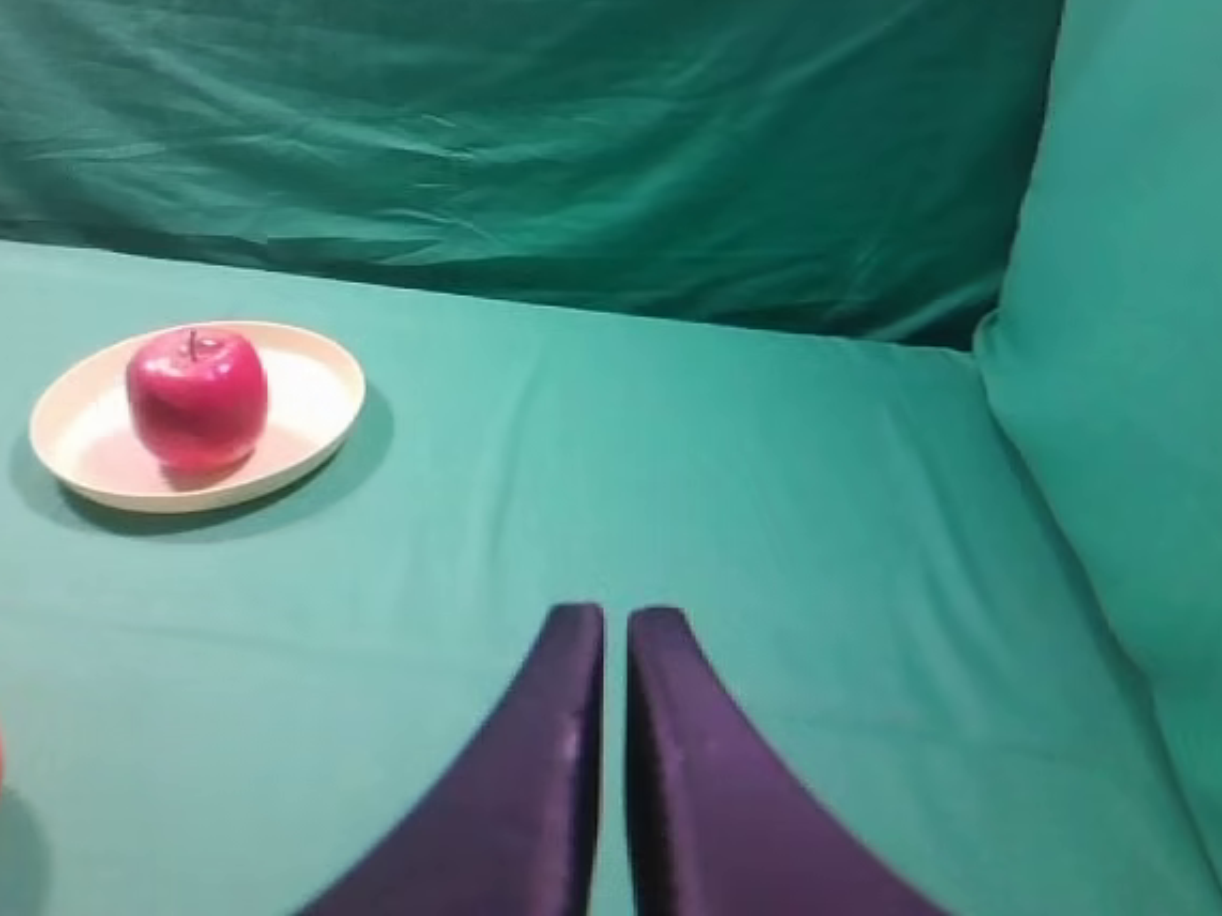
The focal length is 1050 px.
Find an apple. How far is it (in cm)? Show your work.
Position in the image: (193, 379)
Edge pixels: (196, 328), (196, 471)
Size in the image = 471 − 328 = 143 px
Actual size ≈ 8.1 cm
Depth = focal length × actual size / size in the image = 1050 × 8.1 / 143 = 59.5 cm
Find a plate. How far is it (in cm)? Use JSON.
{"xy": [84, 439], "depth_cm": 63.1}
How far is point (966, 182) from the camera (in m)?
0.75
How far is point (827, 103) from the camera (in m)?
0.73
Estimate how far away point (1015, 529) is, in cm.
60.5
